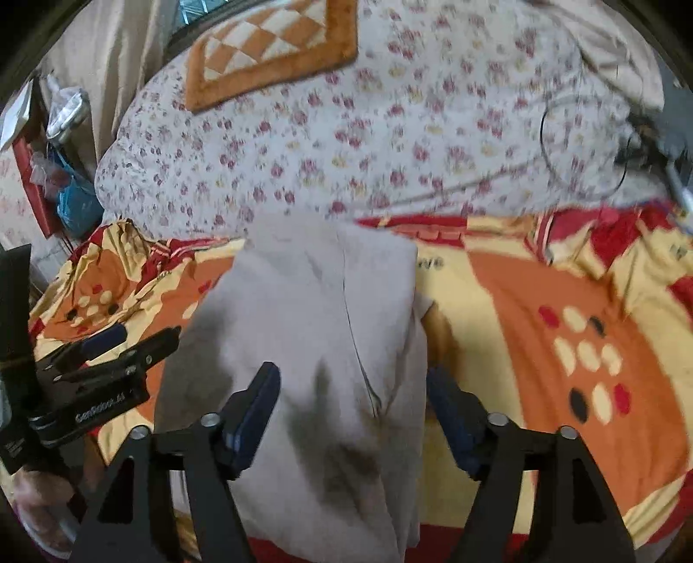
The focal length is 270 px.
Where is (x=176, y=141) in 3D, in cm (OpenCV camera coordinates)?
(-43.0, -38.1, 46.7)

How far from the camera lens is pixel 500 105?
1.132 feet

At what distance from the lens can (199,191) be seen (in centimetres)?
48.7

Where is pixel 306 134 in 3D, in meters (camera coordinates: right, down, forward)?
(-0.084, -0.301, 0.427)

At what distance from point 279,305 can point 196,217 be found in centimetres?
45.5

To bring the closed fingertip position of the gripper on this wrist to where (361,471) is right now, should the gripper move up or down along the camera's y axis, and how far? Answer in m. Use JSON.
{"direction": "down", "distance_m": 0.049}

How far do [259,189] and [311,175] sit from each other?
0.355 feet

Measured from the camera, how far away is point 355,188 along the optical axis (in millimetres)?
425

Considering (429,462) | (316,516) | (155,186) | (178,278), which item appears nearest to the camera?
(316,516)

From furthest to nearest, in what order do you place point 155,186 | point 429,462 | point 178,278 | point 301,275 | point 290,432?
point 155,186, point 178,278, point 301,275, point 429,462, point 290,432

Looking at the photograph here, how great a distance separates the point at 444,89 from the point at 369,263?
411mm

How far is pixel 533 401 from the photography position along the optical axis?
17.2 cm

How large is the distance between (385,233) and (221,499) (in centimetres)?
22.3

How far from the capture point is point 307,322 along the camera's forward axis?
18.3cm

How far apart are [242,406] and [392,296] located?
0.130m

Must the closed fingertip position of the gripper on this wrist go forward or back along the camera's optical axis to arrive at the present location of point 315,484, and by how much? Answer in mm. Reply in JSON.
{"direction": "back", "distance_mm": 21}

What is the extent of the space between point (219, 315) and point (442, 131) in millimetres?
438

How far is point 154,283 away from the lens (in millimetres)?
439

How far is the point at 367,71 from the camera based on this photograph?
0.357 metres

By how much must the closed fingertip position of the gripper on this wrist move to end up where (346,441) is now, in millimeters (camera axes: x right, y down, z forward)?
(-3, 36, -9)

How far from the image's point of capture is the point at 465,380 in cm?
20.7

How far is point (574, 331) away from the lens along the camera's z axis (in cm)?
21.1

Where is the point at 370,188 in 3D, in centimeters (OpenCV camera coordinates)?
(3.3, -18.1, 42.2)

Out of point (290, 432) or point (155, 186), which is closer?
point (290, 432)

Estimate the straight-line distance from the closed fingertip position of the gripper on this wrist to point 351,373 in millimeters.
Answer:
19

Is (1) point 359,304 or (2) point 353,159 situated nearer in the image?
(1) point 359,304
